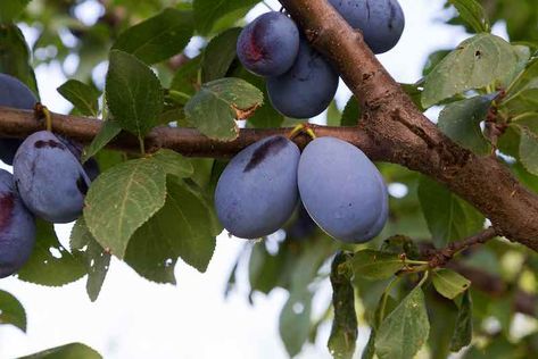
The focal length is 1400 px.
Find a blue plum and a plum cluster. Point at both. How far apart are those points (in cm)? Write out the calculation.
Blue plum: at (342, 190), depth ≈ 52.9 cm
Plum cluster: at (308, 181), depth ≈ 53.0 cm
Difference across the image ≈ 1.3 cm
Depth difference = 53.0 - 52.9 = 0.1 cm
Total distance = √(difference across the image² + depth difference²) = √(1.3² + 0.1²) = 1.3 cm
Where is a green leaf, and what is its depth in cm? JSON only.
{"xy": [174, 235], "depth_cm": 60.9}
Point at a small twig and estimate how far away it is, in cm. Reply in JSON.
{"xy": [458, 248], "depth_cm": 58.6}
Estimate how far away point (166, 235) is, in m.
0.611
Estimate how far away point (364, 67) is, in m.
0.557
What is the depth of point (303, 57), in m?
0.580
